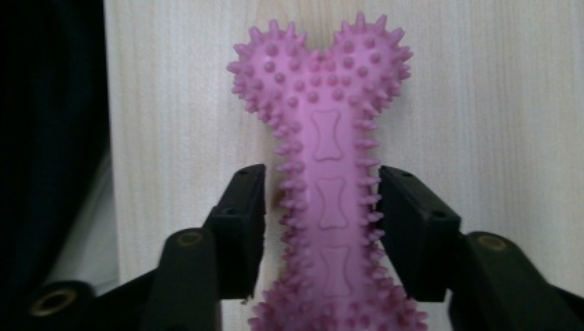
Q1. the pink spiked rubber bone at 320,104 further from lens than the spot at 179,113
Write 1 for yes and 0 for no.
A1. 0

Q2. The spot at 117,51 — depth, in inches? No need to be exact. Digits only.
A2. 5

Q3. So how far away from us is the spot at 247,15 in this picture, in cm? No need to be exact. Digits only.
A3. 12

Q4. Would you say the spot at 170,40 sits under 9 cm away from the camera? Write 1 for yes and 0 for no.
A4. 0

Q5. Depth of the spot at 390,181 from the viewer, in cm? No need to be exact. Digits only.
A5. 9

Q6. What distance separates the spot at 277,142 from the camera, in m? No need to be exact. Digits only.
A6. 0.12

